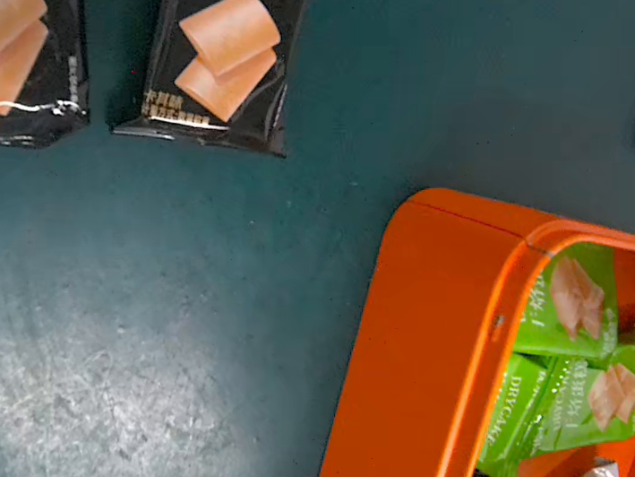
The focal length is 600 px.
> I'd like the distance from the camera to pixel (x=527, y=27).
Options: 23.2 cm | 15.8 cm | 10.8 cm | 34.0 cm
23.2 cm
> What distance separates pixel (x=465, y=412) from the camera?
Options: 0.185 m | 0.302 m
0.185 m
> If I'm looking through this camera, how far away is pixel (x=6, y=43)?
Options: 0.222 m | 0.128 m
0.128 m
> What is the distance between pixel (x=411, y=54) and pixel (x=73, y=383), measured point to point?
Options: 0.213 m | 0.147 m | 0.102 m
0.147 m
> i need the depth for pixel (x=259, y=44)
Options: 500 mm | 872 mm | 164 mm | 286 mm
164 mm
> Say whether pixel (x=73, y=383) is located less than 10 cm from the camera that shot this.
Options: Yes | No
No
